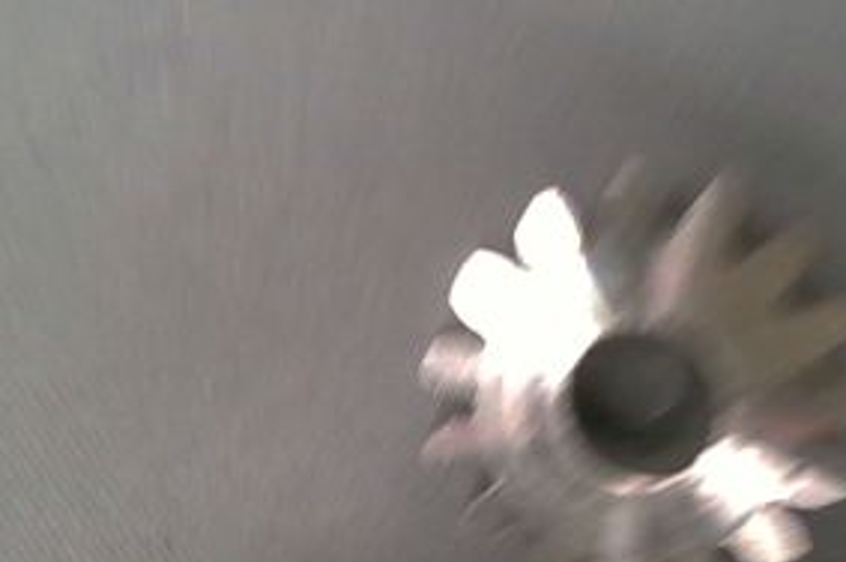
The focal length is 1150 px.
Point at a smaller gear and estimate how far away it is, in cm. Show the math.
Location: (620, 452)
Edge pixels: (514, 240), (798, 555)
Apparent size = sqrt((798 - 514)^2 + (555 - 240)^2) = 424 px
Physical size ≈ 4.7 cm
Depth = focal length * physical size / apparent size = 1150 * 4.7 / 424 = 12.7 cm
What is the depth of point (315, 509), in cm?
13.6
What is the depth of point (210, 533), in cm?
13.6
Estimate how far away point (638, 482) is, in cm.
12.6
